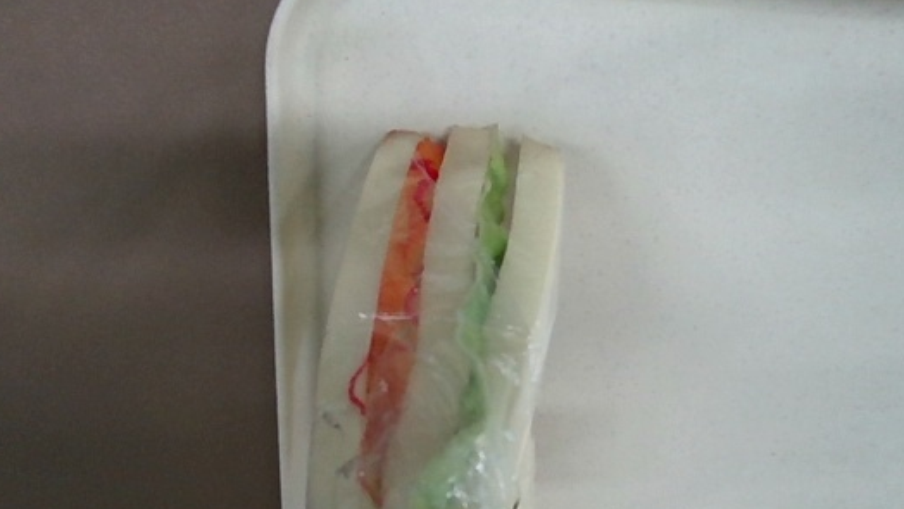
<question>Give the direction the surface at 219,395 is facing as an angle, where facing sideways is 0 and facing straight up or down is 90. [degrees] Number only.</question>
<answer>90</answer>
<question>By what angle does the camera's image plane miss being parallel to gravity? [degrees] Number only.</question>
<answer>75</answer>
